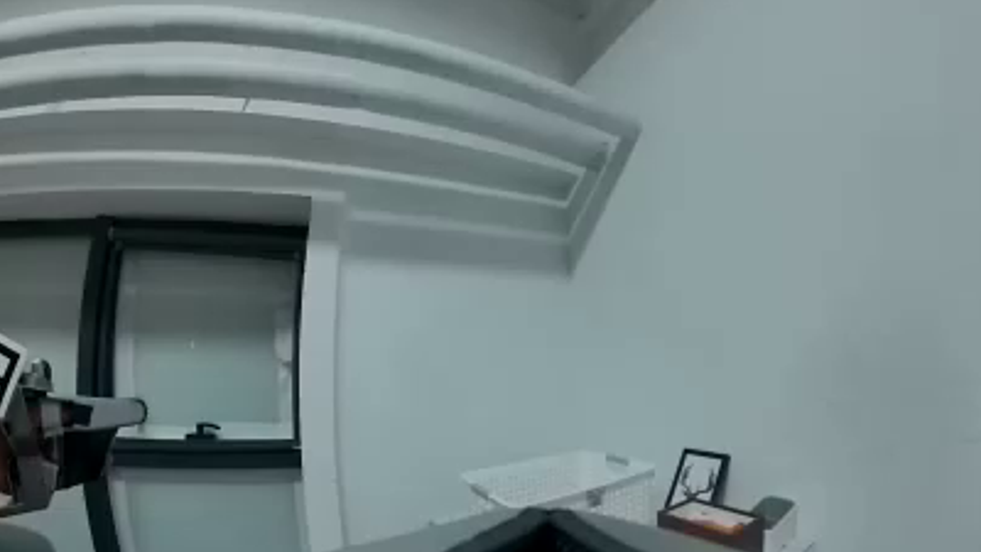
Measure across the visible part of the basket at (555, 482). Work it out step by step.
Physical span ≈ 40.6 cm
Edge pixels: (472, 471), (658, 491)
Apparent span = √((658 − 472)² + (491 − 471)²) = 187 px
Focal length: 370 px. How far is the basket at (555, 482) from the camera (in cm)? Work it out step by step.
Distance = focal length × physical span ÷ apparent span = 370 × 40.6 ÷ 187 = 80.3 cm
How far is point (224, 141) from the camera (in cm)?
102.1
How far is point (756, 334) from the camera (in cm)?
87.1
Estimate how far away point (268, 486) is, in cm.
123.3
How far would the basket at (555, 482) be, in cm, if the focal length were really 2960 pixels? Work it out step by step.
Distance = focal length × physical span ÷ apparent span = 2960 × 40.6 ÷ 187 = 642.7 cm
